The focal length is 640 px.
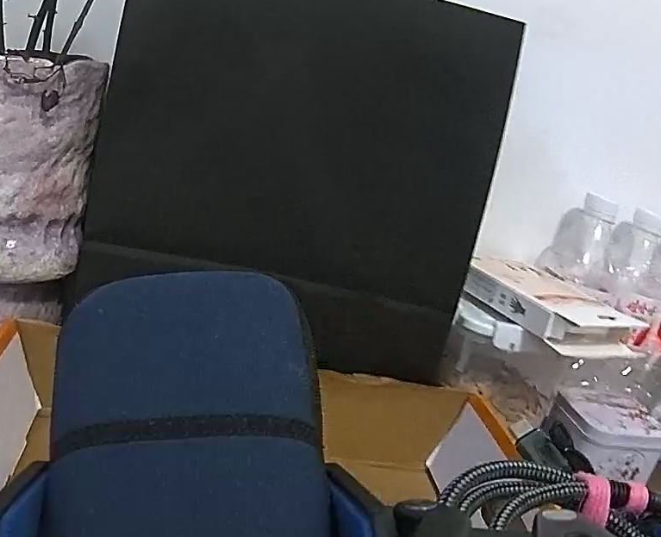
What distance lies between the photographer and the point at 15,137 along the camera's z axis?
34.3 centimetres

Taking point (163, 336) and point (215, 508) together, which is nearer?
point (215, 508)

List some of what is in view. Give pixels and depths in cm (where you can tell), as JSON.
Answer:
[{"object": "cable", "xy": [562, 493]}, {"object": "black paper bag", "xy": [303, 157], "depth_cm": 39.5}, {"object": "dark blue padded case", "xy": [183, 433], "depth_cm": 13.4}]

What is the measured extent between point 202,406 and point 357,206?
0.278 metres

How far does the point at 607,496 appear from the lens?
7.11 inches

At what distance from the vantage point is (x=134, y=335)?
156 mm

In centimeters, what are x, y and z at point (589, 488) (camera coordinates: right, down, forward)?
(8.5, 6.6, 18.5)

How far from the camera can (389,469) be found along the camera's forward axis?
1.479 ft

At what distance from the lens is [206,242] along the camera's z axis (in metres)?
0.400

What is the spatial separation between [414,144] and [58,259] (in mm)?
238

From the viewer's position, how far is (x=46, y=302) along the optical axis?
15.62 inches

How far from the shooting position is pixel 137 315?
161mm

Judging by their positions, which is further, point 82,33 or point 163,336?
point 82,33

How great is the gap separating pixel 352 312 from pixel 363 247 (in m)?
0.044

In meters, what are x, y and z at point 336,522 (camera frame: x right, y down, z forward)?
(0.003, 0.054, 0.130)

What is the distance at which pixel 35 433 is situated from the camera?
37.0 centimetres

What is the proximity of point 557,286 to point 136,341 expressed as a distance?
401 millimetres

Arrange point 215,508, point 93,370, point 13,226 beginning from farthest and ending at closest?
1. point 13,226
2. point 93,370
3. point 215,508
